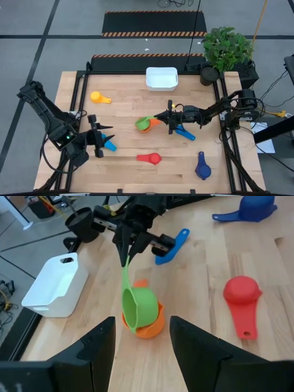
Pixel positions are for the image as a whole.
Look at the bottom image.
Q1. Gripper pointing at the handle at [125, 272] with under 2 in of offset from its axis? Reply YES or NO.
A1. YES

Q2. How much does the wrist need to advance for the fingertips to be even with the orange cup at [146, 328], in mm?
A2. 197

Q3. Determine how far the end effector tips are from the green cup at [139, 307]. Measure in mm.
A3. 200

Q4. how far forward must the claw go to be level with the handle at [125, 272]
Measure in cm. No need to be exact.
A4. 23

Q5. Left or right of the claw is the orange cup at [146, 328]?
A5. right

